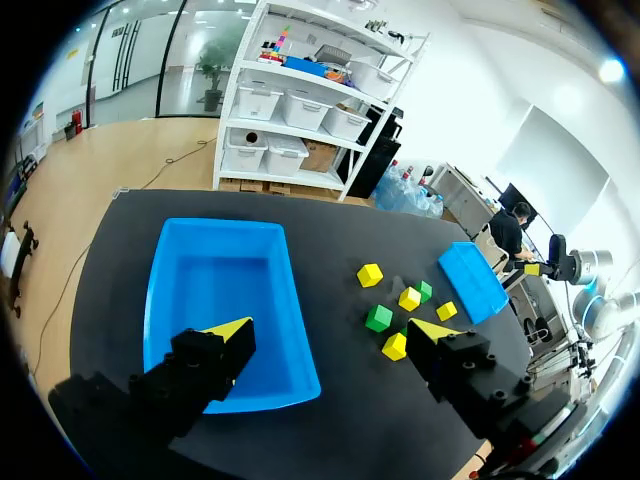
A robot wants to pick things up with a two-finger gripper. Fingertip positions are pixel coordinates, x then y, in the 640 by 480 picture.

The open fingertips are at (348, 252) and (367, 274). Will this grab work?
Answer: No

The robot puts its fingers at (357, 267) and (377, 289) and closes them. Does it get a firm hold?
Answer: Yes

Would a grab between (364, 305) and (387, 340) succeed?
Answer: No

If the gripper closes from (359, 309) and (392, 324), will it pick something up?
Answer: Yes

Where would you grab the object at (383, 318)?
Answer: [[356, 318], [392, 326]]

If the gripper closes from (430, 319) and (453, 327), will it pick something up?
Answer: No

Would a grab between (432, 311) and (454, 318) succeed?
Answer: Yes

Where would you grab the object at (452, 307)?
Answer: [[437, 303], [449, 322]]

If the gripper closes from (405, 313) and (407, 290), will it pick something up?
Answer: Yes

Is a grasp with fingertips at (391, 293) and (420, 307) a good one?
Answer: Yes

